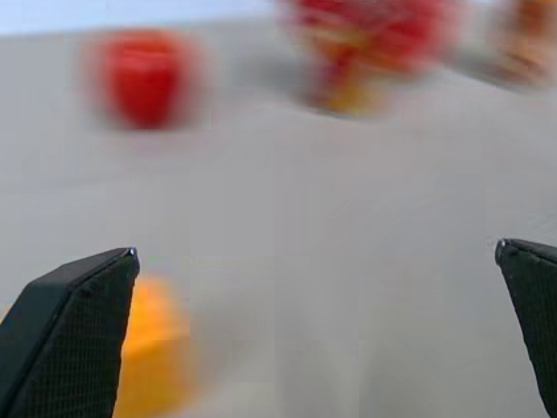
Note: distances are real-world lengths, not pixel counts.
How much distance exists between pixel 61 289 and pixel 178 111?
33.1 centimetres

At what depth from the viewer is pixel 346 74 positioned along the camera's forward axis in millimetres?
394

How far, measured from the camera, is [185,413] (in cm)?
18.7

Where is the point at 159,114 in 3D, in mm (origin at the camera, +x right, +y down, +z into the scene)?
(-85, -67, 373)

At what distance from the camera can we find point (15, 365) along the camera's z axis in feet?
0.20

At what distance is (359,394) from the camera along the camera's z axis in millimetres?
196

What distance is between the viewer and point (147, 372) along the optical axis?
0.17 m

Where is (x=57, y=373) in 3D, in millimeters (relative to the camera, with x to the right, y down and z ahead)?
(-28, 21, 65)

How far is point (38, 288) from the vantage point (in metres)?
0.07

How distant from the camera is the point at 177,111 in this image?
1.273 ft

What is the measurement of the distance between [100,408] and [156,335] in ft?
0.28

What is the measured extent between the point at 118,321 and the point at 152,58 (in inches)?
11.56

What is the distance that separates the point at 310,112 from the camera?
0.42 metres

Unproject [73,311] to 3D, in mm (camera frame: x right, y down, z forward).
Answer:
(-28, 14, 71)

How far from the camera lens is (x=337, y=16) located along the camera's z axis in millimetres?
374

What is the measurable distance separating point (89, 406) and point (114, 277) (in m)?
0.02
